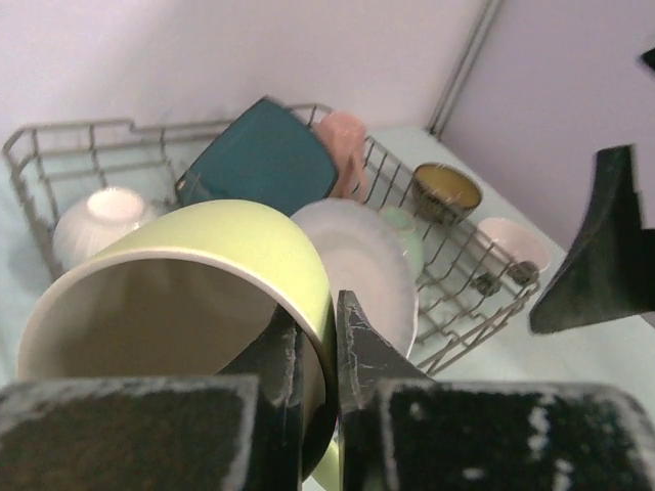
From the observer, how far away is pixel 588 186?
76.0 centimetres

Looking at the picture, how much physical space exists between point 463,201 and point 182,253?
0.657 m

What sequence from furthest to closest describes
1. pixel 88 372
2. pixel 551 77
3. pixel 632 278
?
1. pixel 551 77
2. pixel 632 278
3. pixel 88 372

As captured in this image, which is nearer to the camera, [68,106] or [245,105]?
[68,106]

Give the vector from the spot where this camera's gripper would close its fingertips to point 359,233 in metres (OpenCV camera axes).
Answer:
(0.029, -0.028, 0.241)

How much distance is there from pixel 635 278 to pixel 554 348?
1.155ft

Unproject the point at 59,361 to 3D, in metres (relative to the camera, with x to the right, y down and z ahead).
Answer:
(-0.073, 0.032, 0.120)

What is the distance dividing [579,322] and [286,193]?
331mm

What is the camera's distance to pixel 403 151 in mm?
857

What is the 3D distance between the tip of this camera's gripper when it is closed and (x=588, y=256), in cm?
17.8

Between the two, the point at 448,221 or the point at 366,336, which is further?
the point at 448,221

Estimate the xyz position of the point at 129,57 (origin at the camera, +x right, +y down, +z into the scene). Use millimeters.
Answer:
(-252, -240, 560)

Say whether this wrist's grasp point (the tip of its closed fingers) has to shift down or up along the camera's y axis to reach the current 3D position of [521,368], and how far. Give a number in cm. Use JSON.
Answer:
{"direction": "down", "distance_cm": 13.1}

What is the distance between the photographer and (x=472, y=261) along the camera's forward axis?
2.132ft

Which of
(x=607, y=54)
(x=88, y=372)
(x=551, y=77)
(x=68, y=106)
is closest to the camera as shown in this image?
(x=88, y=372)

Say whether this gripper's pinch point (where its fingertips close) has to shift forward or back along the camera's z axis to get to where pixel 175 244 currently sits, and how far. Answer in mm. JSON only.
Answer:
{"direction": "back", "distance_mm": 45}

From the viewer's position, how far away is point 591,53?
71.5 centimetres

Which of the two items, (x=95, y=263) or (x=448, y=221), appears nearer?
(x=95, y=263)

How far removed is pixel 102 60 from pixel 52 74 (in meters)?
0.059

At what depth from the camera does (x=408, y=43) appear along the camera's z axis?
0.791 metres

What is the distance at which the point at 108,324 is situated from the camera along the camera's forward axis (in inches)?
5.30

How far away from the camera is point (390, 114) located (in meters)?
0.893

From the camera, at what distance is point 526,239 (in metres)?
0.653

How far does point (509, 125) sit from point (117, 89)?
0.695 metres

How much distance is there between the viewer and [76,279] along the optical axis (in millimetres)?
106

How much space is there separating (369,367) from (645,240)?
0.810ft

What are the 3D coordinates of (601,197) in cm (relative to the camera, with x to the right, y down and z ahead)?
(16.1, -2.8, 25.4)
